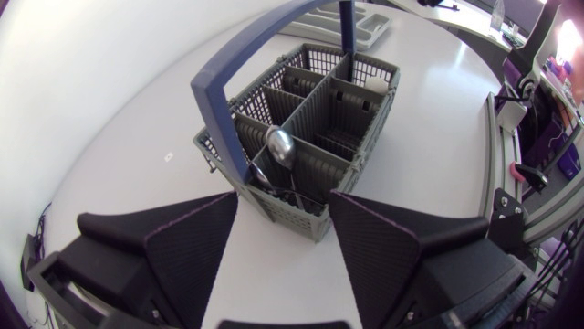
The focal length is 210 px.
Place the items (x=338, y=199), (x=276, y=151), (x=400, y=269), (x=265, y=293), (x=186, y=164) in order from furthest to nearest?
1. (x=186, y=164)
2. (x=265, y=293)
3. (x=276, y=151)
4. (x=338, y=199)
5. (x=400, y=269)

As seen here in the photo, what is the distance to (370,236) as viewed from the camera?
60 millimetres

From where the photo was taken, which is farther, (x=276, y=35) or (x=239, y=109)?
(x=276, y=35)

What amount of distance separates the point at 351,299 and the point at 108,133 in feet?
2.278

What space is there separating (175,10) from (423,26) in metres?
0.902

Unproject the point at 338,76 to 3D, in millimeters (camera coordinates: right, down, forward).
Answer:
(70, -93, 247)

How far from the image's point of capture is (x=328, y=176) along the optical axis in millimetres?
185

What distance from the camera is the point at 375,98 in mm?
217

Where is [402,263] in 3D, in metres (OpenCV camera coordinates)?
(0.031, 0.030, 0.042)

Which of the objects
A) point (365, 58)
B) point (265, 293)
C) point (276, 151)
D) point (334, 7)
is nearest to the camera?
point (276, 151)

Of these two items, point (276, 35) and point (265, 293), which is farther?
point (276, 35)

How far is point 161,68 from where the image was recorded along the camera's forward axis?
1.910 ft

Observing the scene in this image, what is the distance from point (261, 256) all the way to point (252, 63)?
1.451ft

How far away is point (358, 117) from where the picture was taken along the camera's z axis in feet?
0.817

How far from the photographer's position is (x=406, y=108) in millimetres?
332

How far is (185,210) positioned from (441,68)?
0.598 m

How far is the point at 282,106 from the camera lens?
251mm

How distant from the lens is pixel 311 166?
19.1 cm

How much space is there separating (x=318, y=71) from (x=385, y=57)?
26.2 centimetres

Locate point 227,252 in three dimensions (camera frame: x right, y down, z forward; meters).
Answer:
(-0.073, 0.135, 0.239)

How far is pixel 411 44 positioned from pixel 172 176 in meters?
0.697

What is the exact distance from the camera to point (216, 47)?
24.03 inches

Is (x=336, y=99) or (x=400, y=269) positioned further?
(x=336, y=99)
